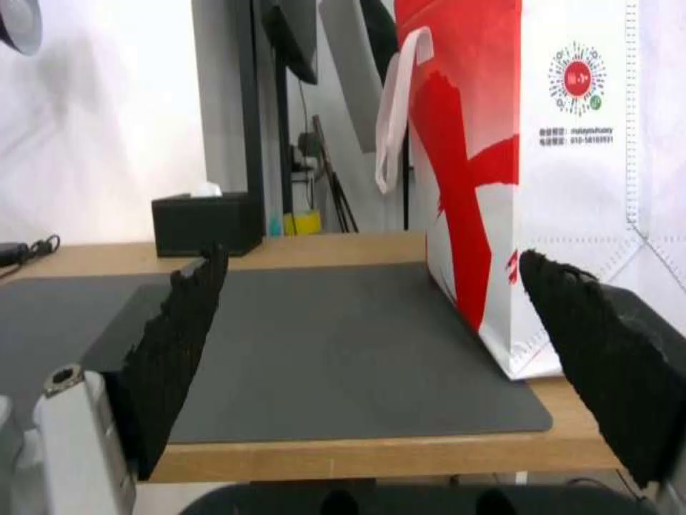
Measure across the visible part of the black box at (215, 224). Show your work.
Physical span ≈ 22.4 cm
Edge pixels: (154, 225), (263, 224)
Span in the image = sqrt((263 - 154)^2 + (225 - 224)^2) = 109 px
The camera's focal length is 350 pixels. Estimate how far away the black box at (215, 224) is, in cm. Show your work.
Distance = focal length * physical span / span in the image = 350 * 22.4 / 109 = 71.9 cm
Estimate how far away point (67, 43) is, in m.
0.836
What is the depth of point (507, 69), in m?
0.283
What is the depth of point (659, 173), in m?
0.275
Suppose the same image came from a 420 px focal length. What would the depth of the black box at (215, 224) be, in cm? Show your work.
Distance = focal length * physical span / span in the image = 420 * 22.4 / 109 = 86.3 cm
